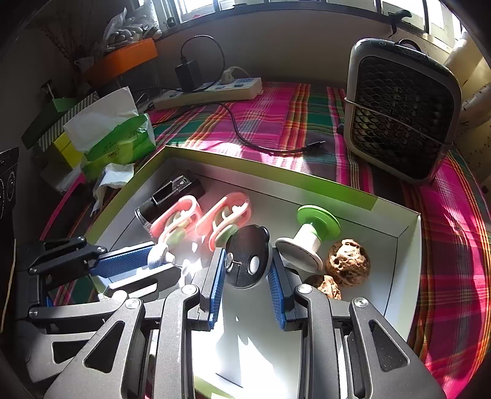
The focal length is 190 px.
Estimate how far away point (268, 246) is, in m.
0.099
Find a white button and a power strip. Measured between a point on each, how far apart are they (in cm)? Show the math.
White button: at (254, 265), depth ≈ 10.0 cm
Power strip: at (212, 92), depth ≈ 31.9 cm
Difference in the image plane ≈ 26.3 cm
Depth difference = 31.9 − 10.0 = 21.9 cm
Total distance = √(difference in the image plane² + depth difference²) = √(26.3² + 21.9²) = 34.2 cm
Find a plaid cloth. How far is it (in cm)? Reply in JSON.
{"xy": [276, 117], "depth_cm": 25.4}
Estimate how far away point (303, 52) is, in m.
0.327
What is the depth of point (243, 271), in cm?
10.2
